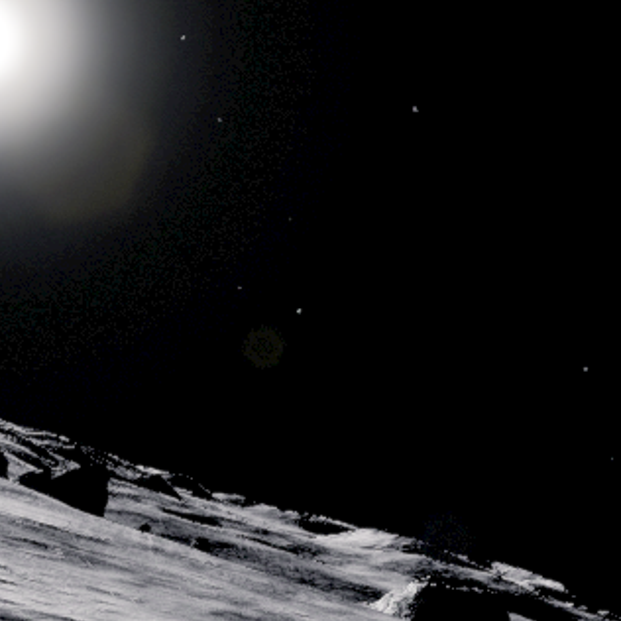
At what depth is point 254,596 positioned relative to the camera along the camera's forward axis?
38.3m

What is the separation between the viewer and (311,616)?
3711cm

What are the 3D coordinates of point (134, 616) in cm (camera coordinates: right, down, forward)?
(-661, 1164, 2212)

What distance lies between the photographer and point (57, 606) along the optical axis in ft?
65.7

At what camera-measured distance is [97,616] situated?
797 inches

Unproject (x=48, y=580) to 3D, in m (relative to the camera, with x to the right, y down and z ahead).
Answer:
(-10.50, 11.03, 24.03)

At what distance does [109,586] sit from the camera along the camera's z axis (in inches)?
1059

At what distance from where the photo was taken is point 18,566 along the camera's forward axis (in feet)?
82.4

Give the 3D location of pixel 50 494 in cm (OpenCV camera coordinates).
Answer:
(-3105, 2279, 7379)

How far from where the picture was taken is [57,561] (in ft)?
96.4

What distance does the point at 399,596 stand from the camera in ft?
191

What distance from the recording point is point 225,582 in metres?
40.5
